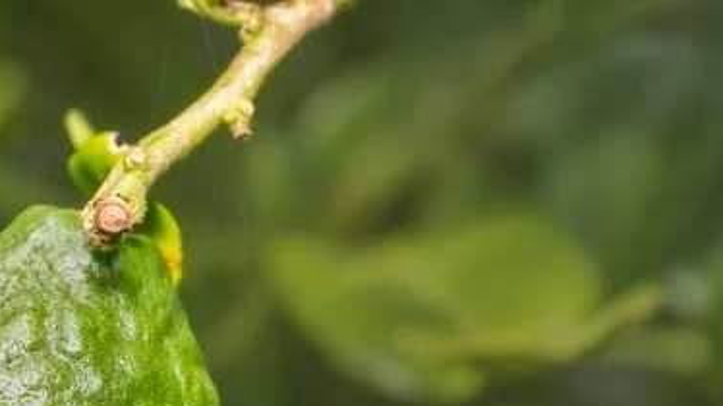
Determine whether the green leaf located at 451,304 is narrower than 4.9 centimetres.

yes

